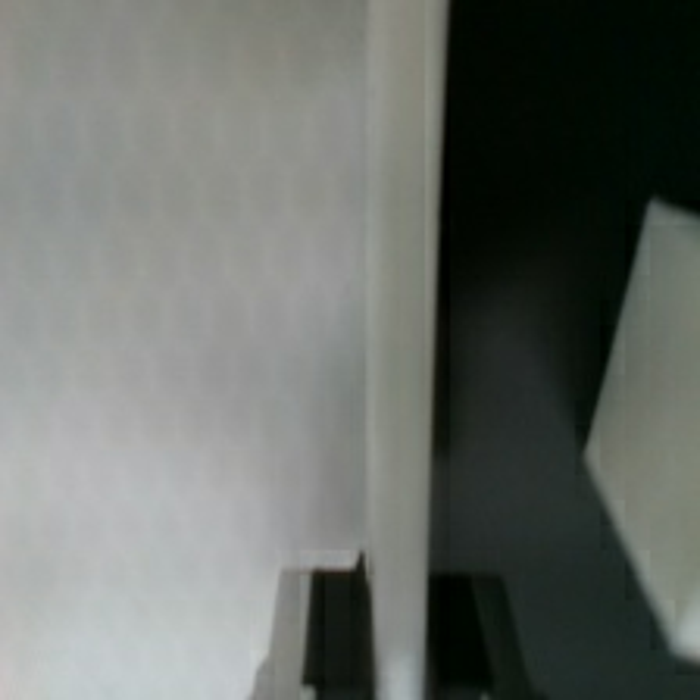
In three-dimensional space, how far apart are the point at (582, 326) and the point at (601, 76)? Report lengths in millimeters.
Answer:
Going straight from the point at (582, 326) to the point at (601, 76) covers 25 mm.
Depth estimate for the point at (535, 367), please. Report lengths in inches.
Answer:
The camera is separated from the point at (535, 367) by 3.7 in.
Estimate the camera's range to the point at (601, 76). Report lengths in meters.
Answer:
From the viewpoint of this photo, the point at (601, 76) is 0.081 m away.
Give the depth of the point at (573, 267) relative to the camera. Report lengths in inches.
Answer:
The point at (573, 267) has a depth from the camera of 3.5 in.
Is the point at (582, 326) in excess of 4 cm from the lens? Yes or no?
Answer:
Yes.
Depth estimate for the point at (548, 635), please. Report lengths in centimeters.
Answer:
The depth of the point at (548, 635) is 10.8 cm.
